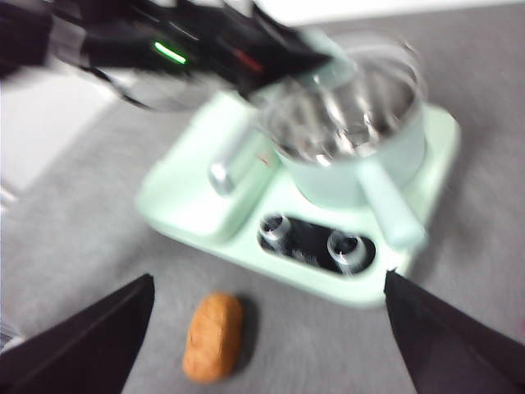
Input: Determine whether the potato @ column 214, row 332 is positioned to the right of the gripper in the frame. Return JSON.
Output: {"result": false}
Input: Question for the scene: gripper goes 10 inches ahead in its facing direction — is the potato @ column 214, row 332 still beyond it? Return JSON.
Output: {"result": false}
Input: In the wrist-mounted camera's frame, is an up or a down shift needed to point at the potato @ column 214, row 332? Return JSON.
Output: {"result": "down"}
